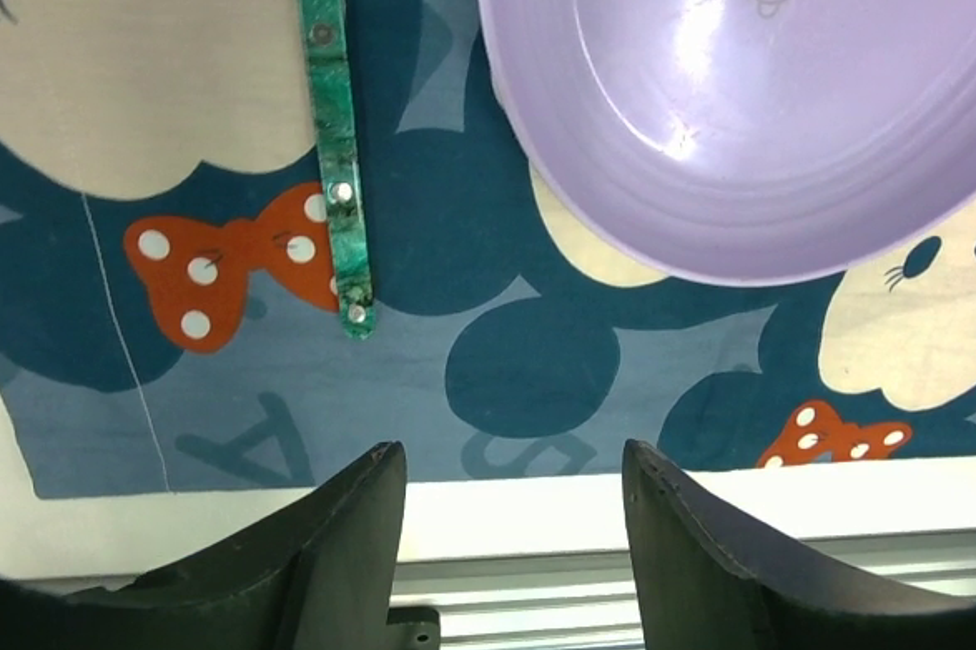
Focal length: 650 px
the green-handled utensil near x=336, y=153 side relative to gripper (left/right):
left
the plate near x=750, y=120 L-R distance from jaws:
right by 7.9 cm
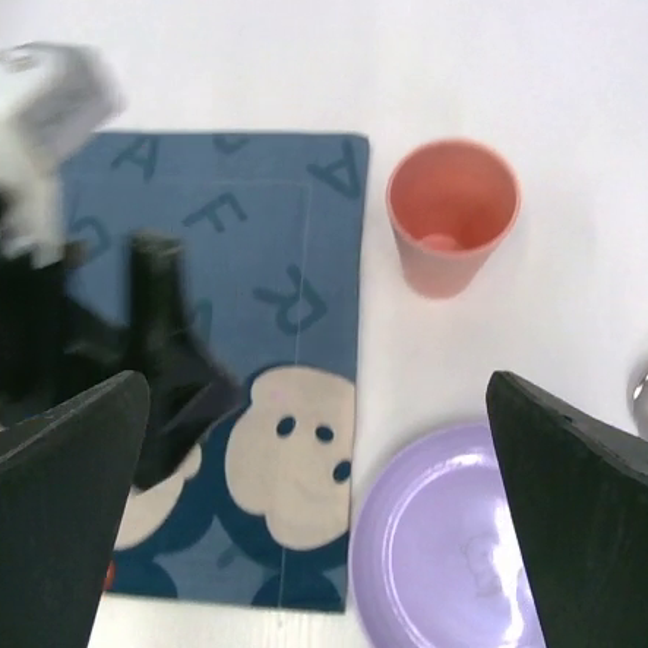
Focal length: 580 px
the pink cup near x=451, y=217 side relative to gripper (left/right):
right
